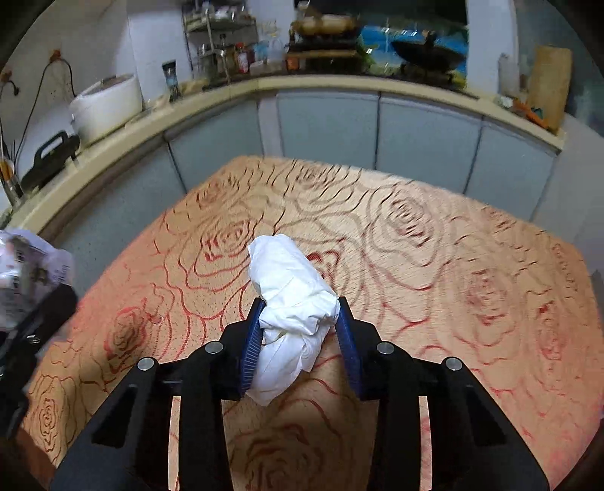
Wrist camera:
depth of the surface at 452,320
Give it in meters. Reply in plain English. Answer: From the lens, the surface at 452,320 is about 0.150 m away.
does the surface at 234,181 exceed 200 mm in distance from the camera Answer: Yep
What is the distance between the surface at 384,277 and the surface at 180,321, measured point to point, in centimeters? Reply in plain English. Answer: distance from the surface at 384,277 to the surface at 180,321 is roughly 17.8 cm
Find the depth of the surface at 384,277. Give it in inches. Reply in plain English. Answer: The surface at 384,277 appears at a camera distance of 7.4 in.
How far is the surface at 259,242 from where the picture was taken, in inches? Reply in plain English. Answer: From the lens, the surface at 259,242 is about 5.6 in away.
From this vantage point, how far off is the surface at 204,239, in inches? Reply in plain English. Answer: The estimated depth of the surface at 204,239 from the camera is 9.5 in.
